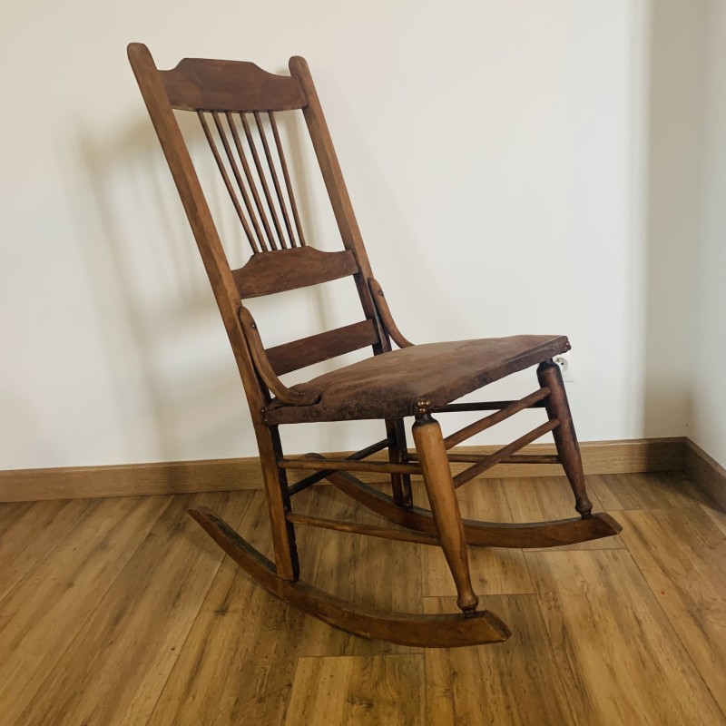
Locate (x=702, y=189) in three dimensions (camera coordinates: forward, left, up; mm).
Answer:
(1353, -663, 339)

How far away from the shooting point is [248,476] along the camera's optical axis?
63.1 inches

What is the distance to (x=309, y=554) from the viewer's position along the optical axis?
4.25 feet

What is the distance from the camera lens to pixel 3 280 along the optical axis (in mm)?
1546

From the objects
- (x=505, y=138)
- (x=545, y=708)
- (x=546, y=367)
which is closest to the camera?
(x=545, y=708)

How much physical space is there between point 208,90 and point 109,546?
90 cm

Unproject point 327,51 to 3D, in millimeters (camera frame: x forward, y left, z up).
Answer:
(1369, 71, 615)

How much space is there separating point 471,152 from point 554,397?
1.84 feet

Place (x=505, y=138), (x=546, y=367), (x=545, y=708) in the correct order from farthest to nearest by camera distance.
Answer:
(x=505, y=138) → (x=546, y=367) → (x=545, y=708)

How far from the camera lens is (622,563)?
1.17 metres

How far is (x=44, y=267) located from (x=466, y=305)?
93cm

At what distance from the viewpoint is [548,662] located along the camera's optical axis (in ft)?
3.12

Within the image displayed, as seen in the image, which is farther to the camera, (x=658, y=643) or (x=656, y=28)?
(x=656, y=28)

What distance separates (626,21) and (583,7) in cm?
9

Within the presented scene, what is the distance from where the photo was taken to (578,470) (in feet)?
3.76

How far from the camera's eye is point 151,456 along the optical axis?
5.32ft

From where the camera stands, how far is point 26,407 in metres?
1.62

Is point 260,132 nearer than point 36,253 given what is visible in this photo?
Yes

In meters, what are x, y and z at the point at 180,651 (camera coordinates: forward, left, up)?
(1.05, 0.28, -0.44)

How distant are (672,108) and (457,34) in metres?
0.44

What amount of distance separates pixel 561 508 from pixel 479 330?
1.32 ft

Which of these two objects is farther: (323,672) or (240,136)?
(240,136)

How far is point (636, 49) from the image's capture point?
132 centimetres
